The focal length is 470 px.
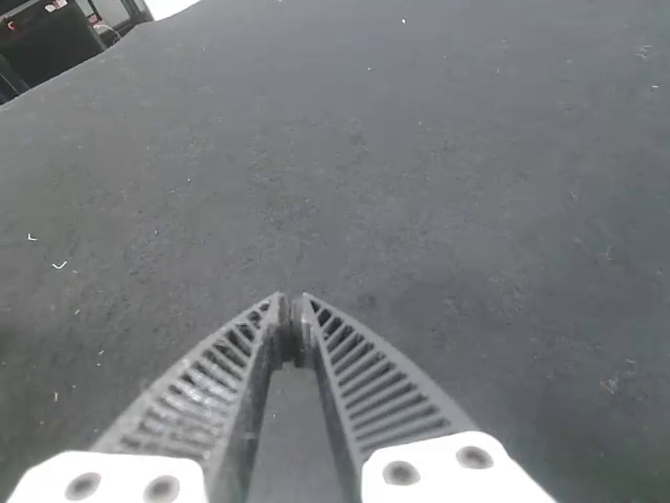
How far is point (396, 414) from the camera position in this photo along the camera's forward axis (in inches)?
3.61

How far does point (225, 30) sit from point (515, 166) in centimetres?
26.2

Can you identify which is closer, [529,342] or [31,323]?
[529,342]

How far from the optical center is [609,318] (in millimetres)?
178

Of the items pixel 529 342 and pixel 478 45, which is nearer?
pixel 529 342

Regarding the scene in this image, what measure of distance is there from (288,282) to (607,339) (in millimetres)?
134

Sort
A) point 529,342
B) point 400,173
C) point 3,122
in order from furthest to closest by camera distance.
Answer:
1. point 3,122
2. point 400,173
3. point 529,342

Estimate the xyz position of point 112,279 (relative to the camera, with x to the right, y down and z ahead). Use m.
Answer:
(-0.124, 0.015, 0.253)

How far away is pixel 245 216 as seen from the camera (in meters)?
0.255

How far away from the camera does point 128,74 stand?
14.60 inches

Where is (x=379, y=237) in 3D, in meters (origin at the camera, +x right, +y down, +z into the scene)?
(0.016, -0.007, 0.226)

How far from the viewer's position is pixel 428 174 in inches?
9.45

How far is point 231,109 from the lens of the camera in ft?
1.025

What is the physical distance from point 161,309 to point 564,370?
18.2 cm

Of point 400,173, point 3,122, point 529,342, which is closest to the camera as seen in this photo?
point 529,342

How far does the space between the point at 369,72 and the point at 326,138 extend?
5.9 centimetres

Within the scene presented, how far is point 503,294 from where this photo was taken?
0.636ft

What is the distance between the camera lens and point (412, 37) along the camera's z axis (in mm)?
308

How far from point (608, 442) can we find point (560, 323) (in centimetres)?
4.4

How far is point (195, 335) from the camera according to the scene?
220mm

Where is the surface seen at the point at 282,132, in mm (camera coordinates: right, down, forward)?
(-38, -73, 287)

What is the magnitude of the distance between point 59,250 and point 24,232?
0.127 feet
